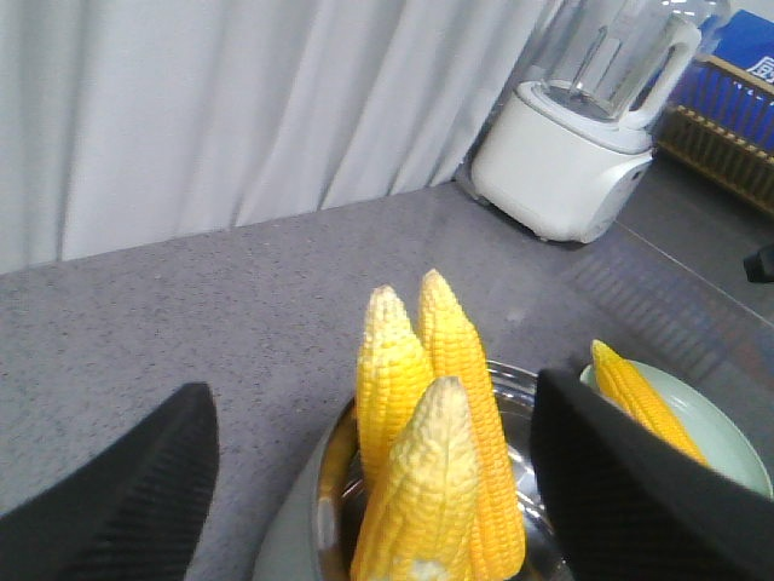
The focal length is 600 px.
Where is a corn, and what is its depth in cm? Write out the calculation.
Location: (420, 508)
Opposite edges: (378, 477), (477, 485)
Apparent size = sqrt((477 - 378)**2 + (485 - 477)**2) = 99 px
Physical size ~ 4.0 cm
Depth = focal length * physical size / apparent size = 600 * 4.0 / 99 = 24.2 cm
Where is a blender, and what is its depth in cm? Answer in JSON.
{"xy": [565, 154], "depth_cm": 79.5}
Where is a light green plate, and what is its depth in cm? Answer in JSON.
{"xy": [729, 453], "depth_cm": 61.3}
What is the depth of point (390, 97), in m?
0.702
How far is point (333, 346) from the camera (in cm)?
56.0
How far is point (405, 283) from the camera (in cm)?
68.4
